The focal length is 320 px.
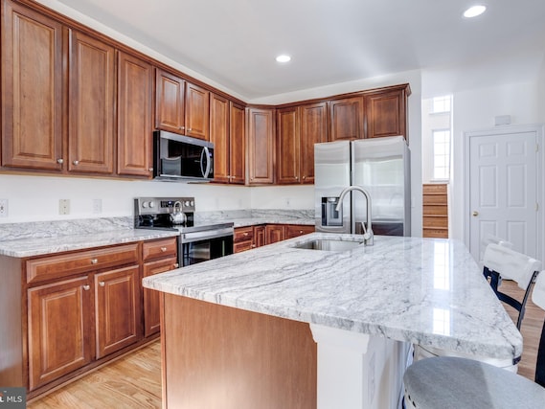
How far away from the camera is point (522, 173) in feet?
14.1

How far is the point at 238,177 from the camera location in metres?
3.93

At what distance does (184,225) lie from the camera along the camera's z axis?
308 centimetres

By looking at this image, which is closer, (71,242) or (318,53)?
(71,242)

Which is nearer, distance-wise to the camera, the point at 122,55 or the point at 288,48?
the point at 122,55

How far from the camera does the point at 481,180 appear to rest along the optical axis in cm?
454

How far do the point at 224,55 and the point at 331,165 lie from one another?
1.61m

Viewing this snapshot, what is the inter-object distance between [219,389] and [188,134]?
8.48ft

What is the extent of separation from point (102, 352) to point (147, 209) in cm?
134

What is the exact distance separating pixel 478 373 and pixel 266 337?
0.72 meters

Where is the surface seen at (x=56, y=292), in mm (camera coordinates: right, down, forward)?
(-1265, 517, 1825)

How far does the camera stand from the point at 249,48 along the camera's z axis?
3086mm

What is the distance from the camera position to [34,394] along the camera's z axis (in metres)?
1.75

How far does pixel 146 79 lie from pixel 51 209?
1.30m

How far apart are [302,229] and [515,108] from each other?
3438mm

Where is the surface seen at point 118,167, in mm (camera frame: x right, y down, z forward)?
(-1222, -296, 2472)

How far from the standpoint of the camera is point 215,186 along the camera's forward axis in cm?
397

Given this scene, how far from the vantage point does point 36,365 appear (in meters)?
1.74

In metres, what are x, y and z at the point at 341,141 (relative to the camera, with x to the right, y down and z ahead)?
(0.79, -0.73, 3.65)

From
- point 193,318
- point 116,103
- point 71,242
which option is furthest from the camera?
point 116,103

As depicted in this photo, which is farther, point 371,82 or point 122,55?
point 371,82

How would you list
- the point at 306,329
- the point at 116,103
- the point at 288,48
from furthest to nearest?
the point at 288,48, the point at 116,103, the point at 306,329

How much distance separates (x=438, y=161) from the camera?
23.3 feet
